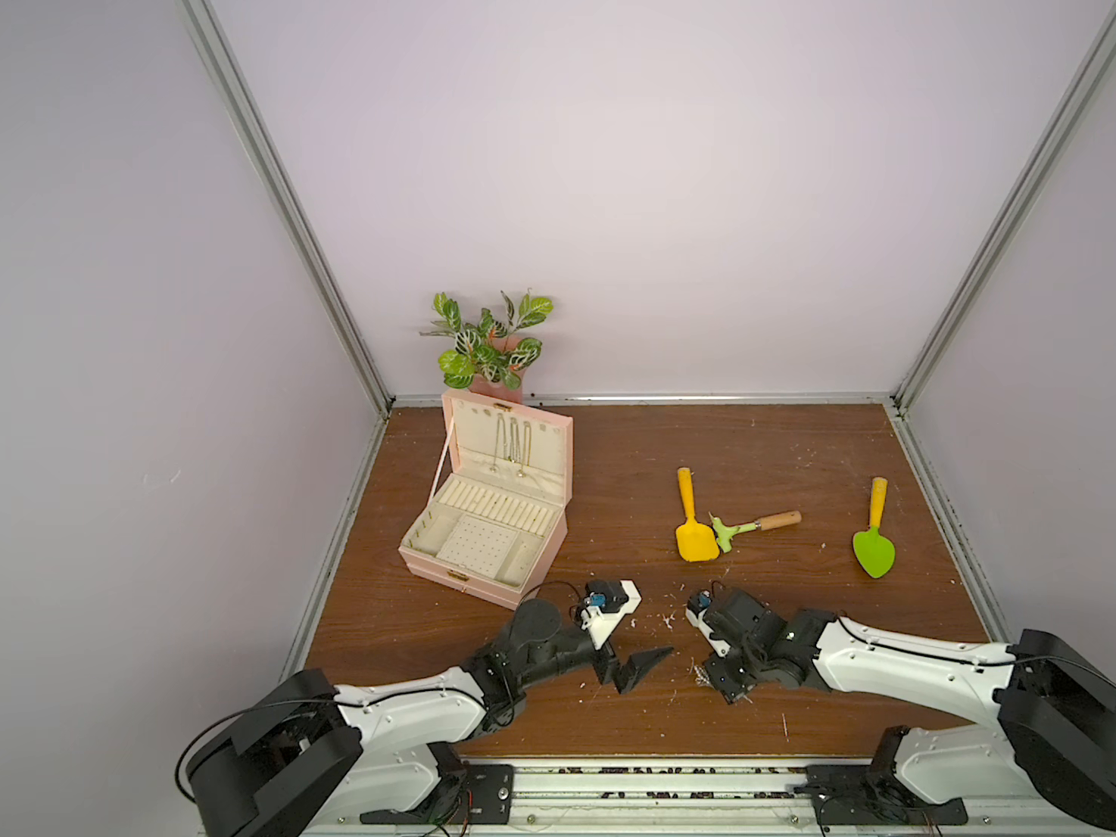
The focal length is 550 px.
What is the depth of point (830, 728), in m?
0.807
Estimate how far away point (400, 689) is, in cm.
53.9
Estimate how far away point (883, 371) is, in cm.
122.2
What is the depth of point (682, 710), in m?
0.825
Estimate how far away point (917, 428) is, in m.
1.247
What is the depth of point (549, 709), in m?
0.835
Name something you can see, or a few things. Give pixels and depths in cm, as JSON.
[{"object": "yellow toy shovel", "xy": [696, 541], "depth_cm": 99.8}, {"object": "potted plant pink vase", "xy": [488, 358], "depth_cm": 90.6}]
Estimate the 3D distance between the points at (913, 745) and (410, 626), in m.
0.739
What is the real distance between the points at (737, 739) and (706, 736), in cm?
4.6
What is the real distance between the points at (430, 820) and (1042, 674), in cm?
67.5
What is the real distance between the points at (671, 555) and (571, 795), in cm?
40.2
